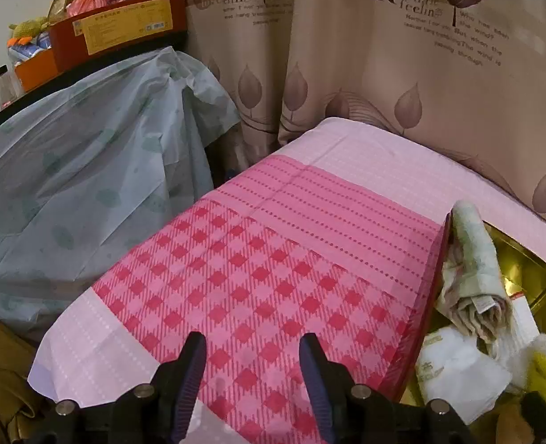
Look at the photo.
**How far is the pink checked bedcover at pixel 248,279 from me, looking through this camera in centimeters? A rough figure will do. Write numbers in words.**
Twenty-three centimetres.

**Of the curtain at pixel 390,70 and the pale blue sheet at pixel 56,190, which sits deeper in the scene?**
The pale blue sheet.

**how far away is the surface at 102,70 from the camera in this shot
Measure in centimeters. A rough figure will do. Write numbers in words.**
Forty-six centimetres.

